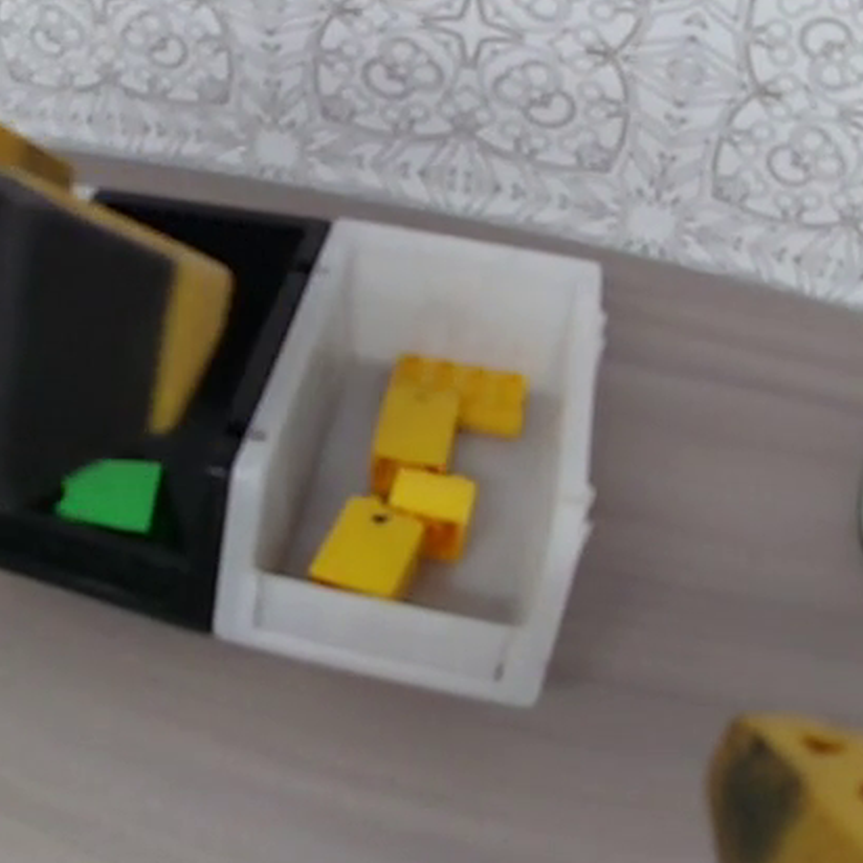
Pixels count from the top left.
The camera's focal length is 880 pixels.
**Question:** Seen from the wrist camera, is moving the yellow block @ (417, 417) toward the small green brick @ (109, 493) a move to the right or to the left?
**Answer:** Left.

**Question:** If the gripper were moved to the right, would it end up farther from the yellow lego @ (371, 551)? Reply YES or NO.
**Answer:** NO.

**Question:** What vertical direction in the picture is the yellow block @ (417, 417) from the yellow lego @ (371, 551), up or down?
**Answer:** Up.

